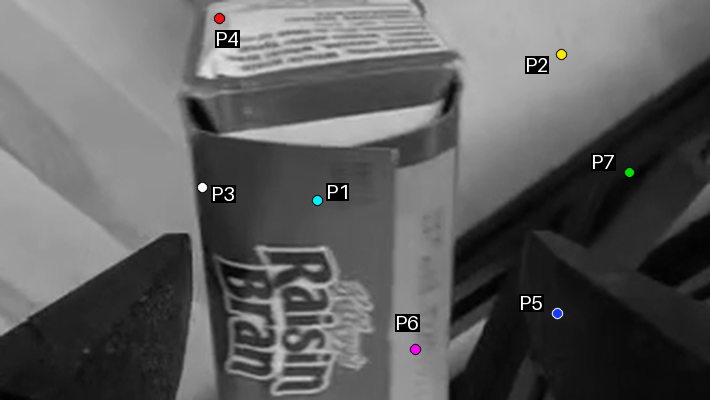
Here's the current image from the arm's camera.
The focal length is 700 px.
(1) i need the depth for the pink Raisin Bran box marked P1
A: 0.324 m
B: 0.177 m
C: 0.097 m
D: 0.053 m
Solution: C
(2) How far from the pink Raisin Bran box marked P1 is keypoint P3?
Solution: 0.017 m
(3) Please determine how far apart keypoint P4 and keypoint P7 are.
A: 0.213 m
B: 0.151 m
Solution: B
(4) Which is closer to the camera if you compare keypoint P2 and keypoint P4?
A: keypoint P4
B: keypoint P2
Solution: A
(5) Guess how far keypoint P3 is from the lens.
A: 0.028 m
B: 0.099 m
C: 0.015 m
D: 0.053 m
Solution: B
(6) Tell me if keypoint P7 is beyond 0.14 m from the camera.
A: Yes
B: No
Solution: A
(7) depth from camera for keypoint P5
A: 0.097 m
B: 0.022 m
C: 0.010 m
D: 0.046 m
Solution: A
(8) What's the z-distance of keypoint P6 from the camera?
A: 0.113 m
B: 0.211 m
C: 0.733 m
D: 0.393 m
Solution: A
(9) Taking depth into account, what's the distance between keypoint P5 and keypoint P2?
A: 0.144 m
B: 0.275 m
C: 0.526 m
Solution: A
